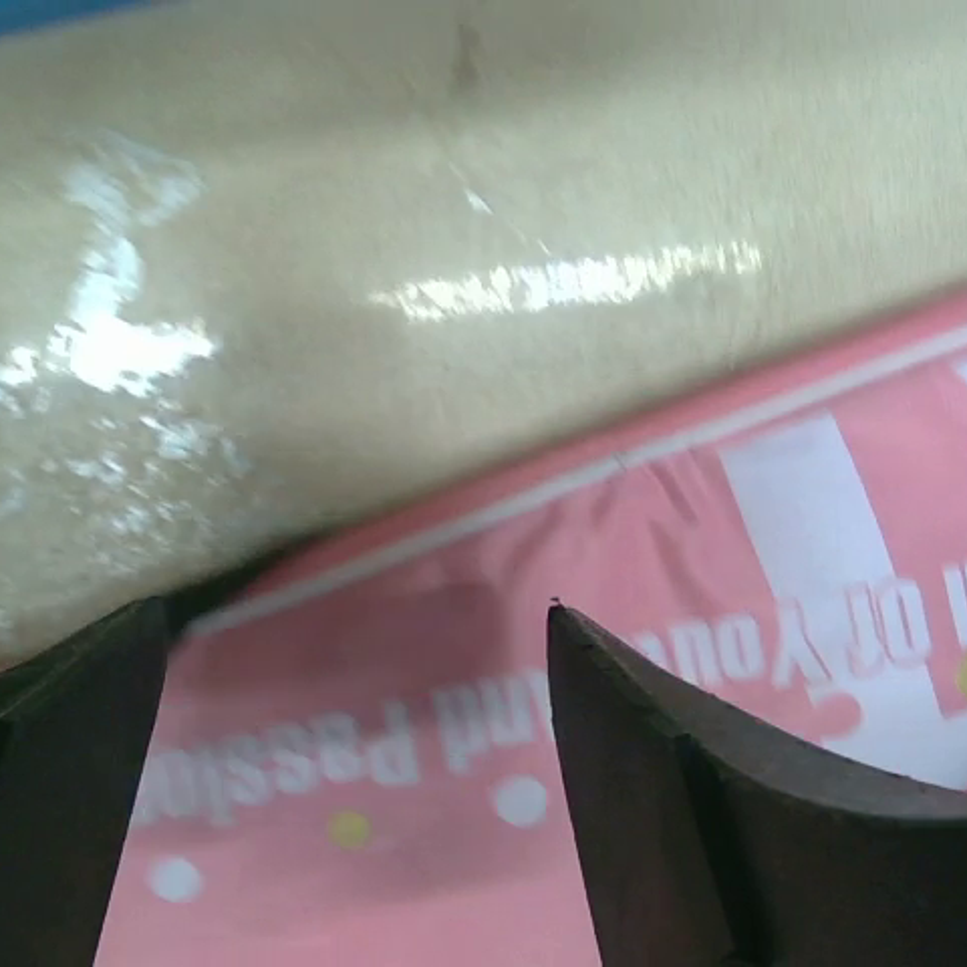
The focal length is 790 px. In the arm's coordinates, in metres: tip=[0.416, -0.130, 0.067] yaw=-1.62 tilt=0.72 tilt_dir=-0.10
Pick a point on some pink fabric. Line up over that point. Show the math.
Pink fabric: pixel (802, 534)
Spot straight below the gripper: (353, 579)
Error right in the picture: about 0.107 m
Error up in the picture: about 0.010 m
Picture right, in the arm's axes = (cos(yaw), sin(yaw)) = (cos(-1.62), sin(-1.62)) = (-0.049, -0.999)
Picture up, in the arm's axes = (-sin(yaw), cos(yaw)) = (0.999, -0.049)
Move = error right * picture right + error up * picture up = 0.107 * (-0.049, -0.999) + 0.010 * (0.999, -0.049) = (0.005, -0.107) m
New position = tip + move = (0.416, -0.130) + (0.005, -0.107) = (0.421, -0.237) m
Distance to move = sqrt(0.005^2 + (-0.107)^2) = 0.107 m
Lined up already (within 0.02 m)? 0.107 >= 0.02, so no
